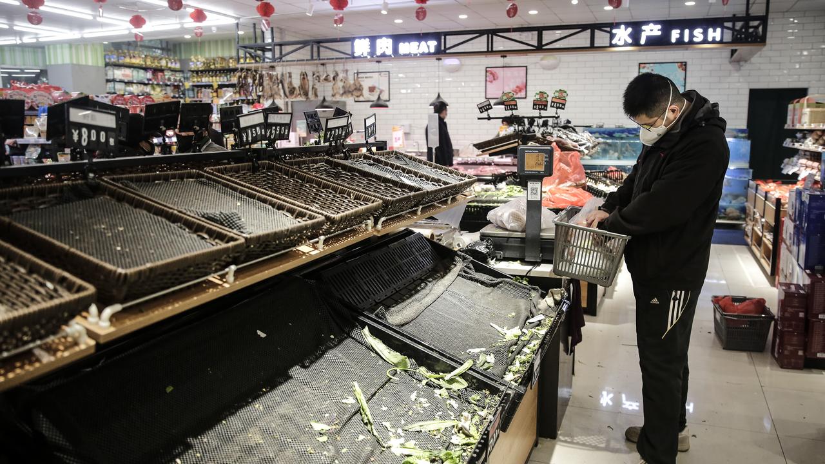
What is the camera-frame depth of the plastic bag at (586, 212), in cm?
324.4
